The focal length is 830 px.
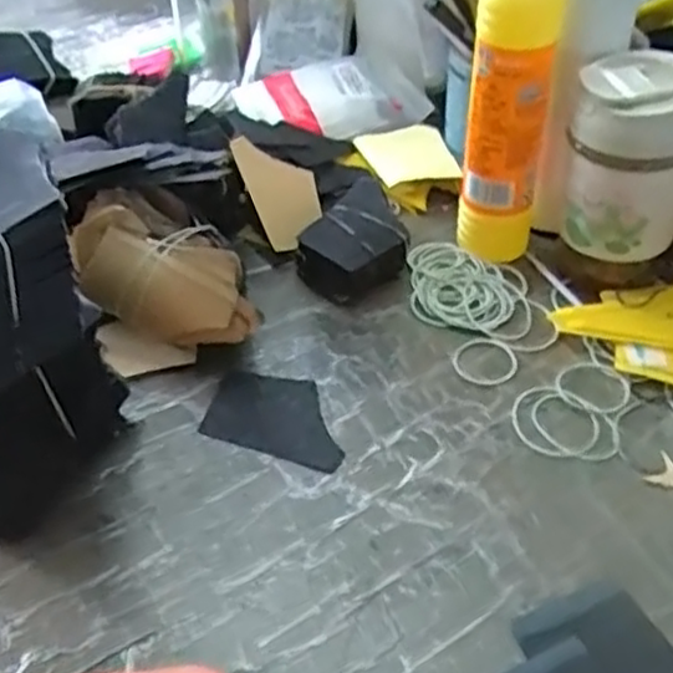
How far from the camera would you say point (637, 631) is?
414 millimetres

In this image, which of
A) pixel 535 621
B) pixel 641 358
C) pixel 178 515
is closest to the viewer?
pixel 535 621

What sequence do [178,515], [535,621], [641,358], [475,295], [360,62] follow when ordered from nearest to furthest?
[535,621] < [178,515] < [641,358] < [475,295] < [360,62]

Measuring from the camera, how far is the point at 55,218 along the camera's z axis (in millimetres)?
362

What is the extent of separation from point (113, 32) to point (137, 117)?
0.38 metres

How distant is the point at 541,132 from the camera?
1.812 feet

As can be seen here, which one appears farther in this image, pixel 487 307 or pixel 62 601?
pixel 487 307

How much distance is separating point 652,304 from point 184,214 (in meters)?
0.32

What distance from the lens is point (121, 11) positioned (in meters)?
0.98

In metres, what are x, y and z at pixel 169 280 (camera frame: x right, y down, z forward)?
(-0.102, -0.034, 0.505)

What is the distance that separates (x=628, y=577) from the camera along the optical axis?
0.43m

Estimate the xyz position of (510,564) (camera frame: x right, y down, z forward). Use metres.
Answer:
(0.092, 0.120, 0.443)

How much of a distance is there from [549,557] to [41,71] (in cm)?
62.7

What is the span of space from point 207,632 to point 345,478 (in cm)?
11.5

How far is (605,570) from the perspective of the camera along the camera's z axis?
0.44 meters

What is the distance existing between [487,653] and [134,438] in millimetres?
239

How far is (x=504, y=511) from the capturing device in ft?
1.53

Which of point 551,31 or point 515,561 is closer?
point 515,561

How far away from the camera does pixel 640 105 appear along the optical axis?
1.575ft

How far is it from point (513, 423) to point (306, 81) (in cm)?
39.8

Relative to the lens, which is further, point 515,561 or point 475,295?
point 475,295

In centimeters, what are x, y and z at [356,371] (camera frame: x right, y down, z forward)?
(1.3, 2.3, 54.5)

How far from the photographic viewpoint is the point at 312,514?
0.47 metres
